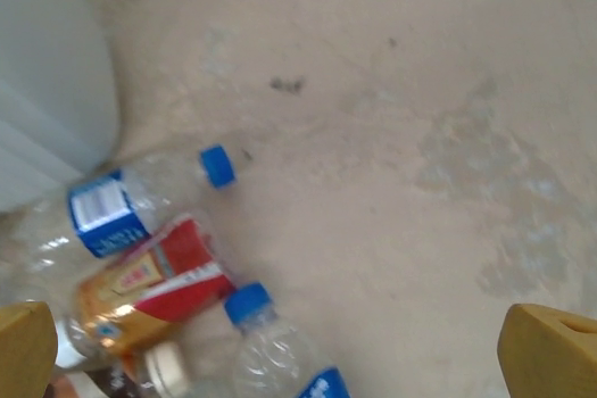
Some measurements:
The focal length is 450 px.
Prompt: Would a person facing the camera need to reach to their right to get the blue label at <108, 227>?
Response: yes

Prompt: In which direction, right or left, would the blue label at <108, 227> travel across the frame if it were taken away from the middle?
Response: left

